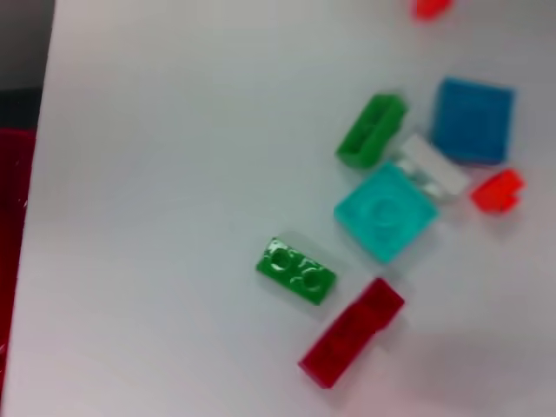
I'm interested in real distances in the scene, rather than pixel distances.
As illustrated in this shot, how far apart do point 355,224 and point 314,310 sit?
0.040m

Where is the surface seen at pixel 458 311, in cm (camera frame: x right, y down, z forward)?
(7.3, 4.2, 22.0)

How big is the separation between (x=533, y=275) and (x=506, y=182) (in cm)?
4.3

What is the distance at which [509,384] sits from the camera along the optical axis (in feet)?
0.715

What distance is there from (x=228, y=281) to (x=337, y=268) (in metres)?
0.046

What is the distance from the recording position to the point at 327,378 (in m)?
0.206

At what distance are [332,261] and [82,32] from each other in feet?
0.475

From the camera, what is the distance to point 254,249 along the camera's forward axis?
0.220 m

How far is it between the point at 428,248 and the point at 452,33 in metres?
0.095

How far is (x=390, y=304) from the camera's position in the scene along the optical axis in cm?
21.1

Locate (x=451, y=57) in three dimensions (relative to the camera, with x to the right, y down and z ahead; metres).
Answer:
(0.073, -0.067, 0.232)

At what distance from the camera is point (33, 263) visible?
21.5cm

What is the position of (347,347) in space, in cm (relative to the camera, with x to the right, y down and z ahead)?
(2.5, 5.3, 20.8)

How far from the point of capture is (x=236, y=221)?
0.221m

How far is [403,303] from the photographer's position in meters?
0.212

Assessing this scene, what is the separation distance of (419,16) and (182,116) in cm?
11.3

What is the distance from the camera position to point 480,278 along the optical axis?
222mm

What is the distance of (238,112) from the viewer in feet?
0.742
